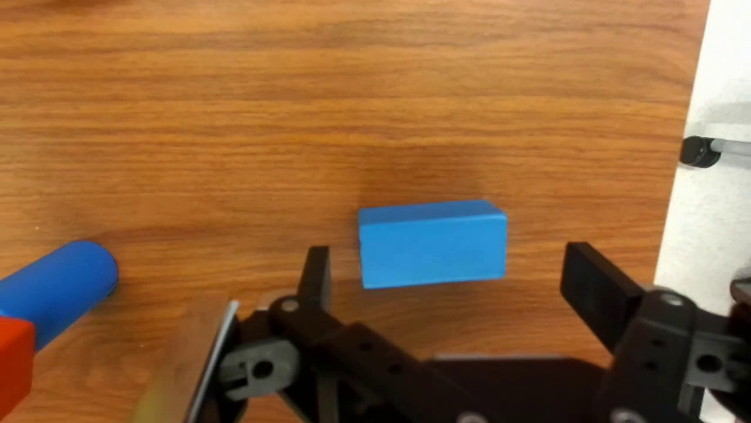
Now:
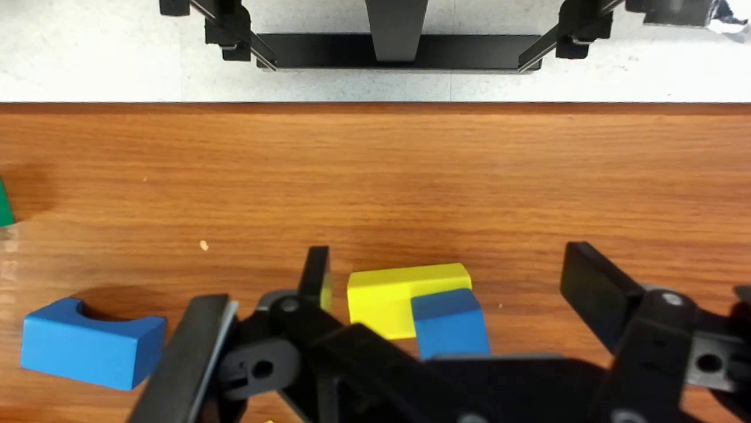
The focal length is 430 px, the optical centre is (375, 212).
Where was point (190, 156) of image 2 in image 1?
out of view
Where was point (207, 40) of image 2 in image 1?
out of view
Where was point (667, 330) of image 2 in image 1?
on the gripper
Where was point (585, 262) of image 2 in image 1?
on the gripper
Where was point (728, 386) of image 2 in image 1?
on the gripper
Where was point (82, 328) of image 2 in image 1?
out of view
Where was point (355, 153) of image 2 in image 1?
out of view
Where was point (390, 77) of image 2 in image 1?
out of view
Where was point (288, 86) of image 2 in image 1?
out of view
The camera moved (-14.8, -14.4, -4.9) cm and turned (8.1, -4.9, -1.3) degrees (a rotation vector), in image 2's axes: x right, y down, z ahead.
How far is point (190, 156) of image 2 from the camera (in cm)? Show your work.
In image 1: out of view, so can't triangulate
Depth ≈ 23.9 cm
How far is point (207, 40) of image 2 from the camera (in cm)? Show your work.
In image 1: out of view, so can't triangulate
Depth ≈ 32.1 cm
